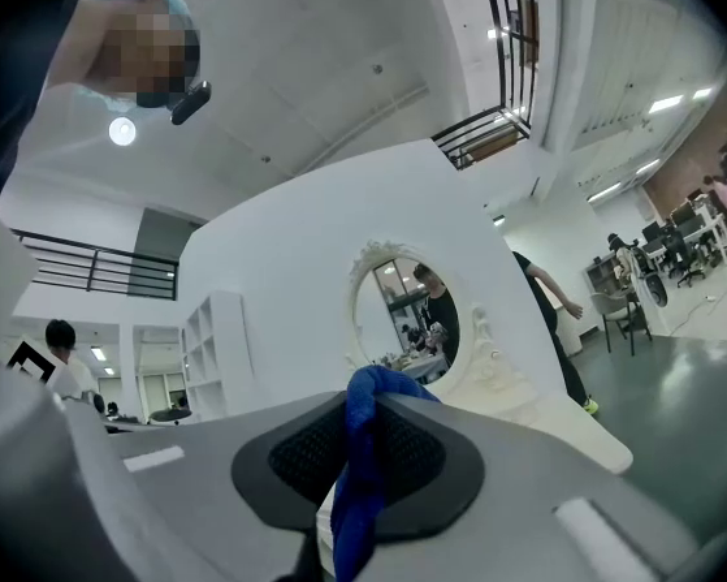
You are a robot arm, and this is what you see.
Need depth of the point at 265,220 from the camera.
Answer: 1605 mm
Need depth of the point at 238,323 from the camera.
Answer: 1518 mm
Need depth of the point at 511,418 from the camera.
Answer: 569 mm
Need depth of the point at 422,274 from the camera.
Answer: 904 mm
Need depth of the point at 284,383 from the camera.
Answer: 1237 mm
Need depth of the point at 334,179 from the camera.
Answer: 1254 mm
